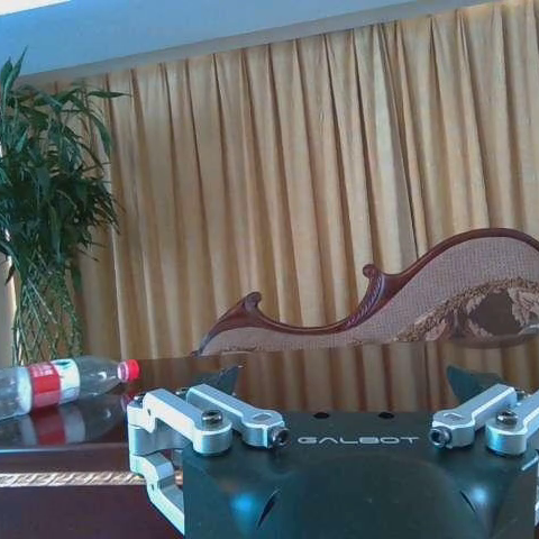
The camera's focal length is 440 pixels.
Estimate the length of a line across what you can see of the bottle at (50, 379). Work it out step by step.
True size ≈ 5.3 cm
Edges: (48, 363), (54, 403)
Size in the image = √((54 - 48)² + (403 - 363)²) = 40 px
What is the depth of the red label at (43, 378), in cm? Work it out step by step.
True size ≈ 5.5 cm
Edges: (42, 363), (47, 405)
Size in the image = √((47 - 42)² + (405 - 363)²) = 42 px
Distance = focal length × true size / size in the image = 440 × 5.5 / 42 = 57.6 cm
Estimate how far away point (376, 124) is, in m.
2.51
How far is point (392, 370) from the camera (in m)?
0.59
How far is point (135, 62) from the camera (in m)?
2.70
